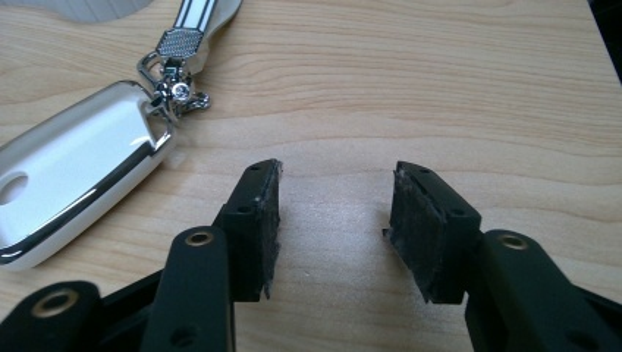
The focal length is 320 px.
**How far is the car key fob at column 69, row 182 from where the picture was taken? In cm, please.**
10.0

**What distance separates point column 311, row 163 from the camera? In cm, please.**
12.4

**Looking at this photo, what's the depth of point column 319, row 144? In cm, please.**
12.8

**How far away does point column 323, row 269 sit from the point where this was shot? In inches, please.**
4.1

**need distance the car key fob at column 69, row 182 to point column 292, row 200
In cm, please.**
7.2

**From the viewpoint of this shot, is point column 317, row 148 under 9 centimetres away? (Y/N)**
N.

